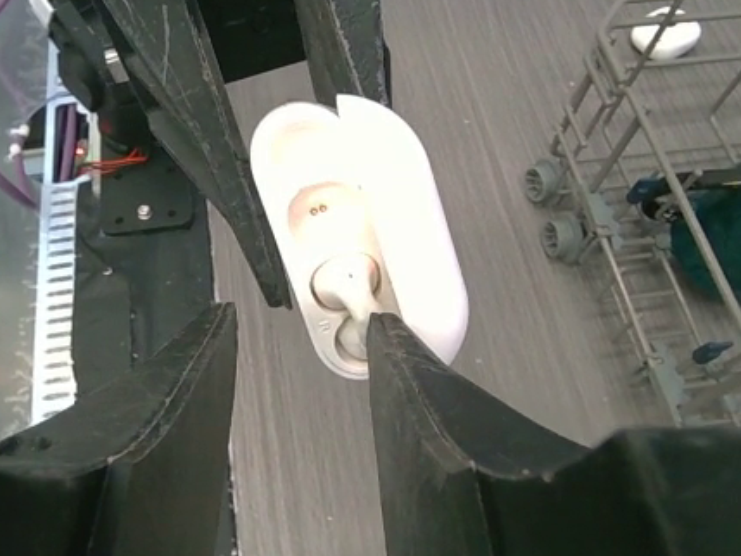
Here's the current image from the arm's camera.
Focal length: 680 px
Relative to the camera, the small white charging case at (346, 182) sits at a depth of 154 mm.
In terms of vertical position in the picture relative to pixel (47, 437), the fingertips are further up.
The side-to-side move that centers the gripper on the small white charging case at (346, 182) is 11 mm right.
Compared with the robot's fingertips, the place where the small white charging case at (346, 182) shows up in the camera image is higher.
